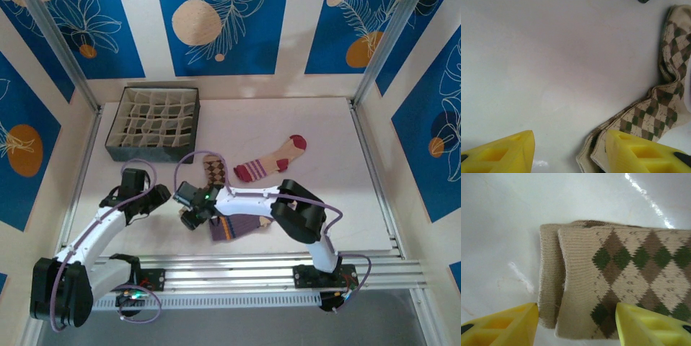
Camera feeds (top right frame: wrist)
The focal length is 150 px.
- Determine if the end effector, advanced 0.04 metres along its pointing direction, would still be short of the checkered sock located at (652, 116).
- yes
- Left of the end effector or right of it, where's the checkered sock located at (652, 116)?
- right
